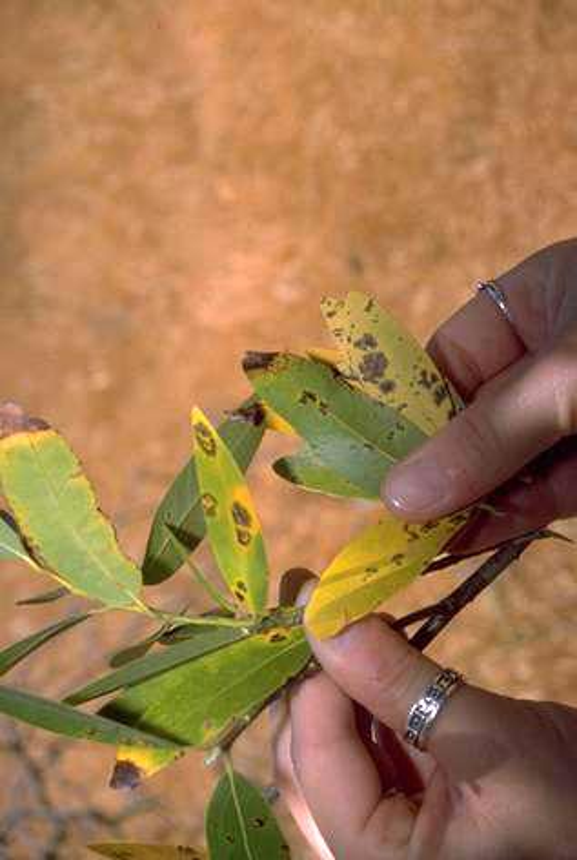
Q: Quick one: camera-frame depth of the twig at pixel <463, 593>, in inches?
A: 17.0 inches
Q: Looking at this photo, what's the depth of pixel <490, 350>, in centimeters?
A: 52.5 centimeters
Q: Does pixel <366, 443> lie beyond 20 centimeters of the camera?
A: yes
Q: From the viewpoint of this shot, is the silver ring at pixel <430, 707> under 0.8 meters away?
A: yes
